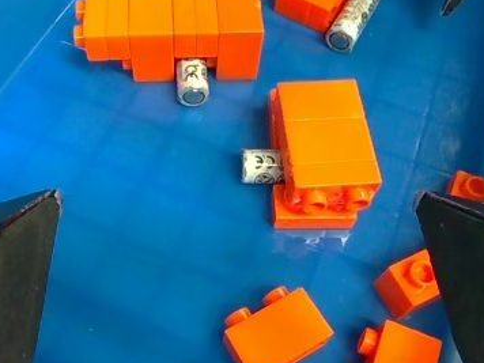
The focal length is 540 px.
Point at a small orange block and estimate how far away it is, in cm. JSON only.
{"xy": [405, 286], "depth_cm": 16.8}
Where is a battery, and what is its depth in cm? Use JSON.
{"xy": [354, 16], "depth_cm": 23.1}
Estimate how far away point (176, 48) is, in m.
0.213
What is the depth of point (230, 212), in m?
0.200
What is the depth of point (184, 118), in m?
0.220
